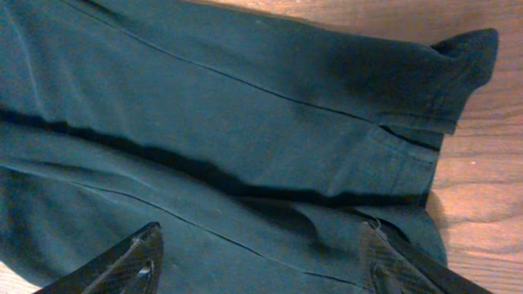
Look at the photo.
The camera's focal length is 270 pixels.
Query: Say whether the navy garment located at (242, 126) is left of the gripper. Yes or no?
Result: Yes.
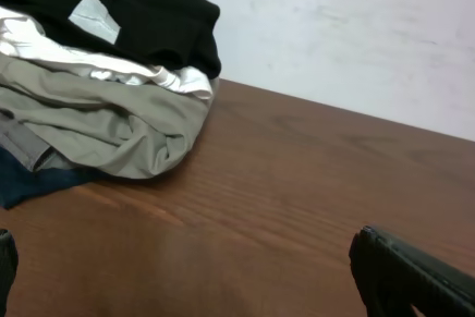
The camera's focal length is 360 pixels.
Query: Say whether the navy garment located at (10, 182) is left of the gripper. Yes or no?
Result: Yes.
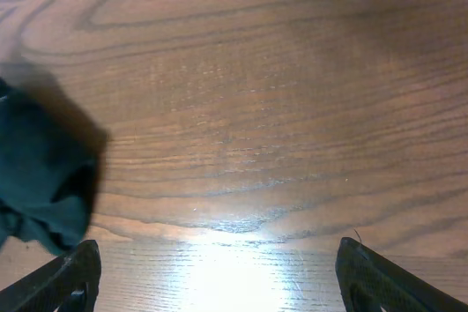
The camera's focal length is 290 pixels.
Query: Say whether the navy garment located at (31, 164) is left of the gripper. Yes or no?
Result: Yes.
